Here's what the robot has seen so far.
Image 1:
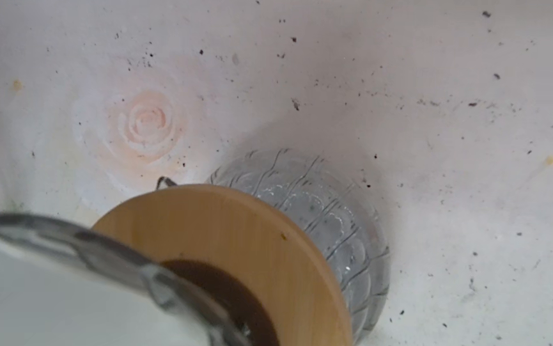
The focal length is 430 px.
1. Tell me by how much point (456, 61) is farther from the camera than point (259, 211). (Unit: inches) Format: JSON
{"value_in": 3.0}
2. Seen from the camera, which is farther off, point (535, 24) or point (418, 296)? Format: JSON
{"value": "point (418, 296)"}
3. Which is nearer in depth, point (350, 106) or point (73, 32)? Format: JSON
{"value": "point (350, 106)"}
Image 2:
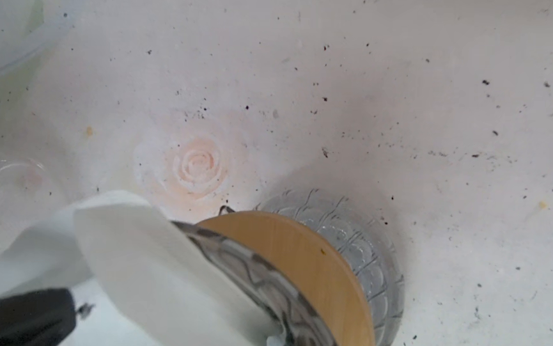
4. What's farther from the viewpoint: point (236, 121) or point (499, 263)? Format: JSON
{"value": "point (236, 121)"}
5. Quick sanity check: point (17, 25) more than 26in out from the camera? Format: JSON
{"value": false}
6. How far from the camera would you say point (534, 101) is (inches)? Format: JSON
{"value_in": 9.0}
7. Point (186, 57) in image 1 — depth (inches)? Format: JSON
{"value_in": 9.6}
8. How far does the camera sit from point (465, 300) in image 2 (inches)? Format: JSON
{"value_in": 9.5}
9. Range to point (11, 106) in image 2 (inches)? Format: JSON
{"value_in": 13.6}
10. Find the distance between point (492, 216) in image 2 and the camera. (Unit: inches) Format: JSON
{"value_in": 9.3}
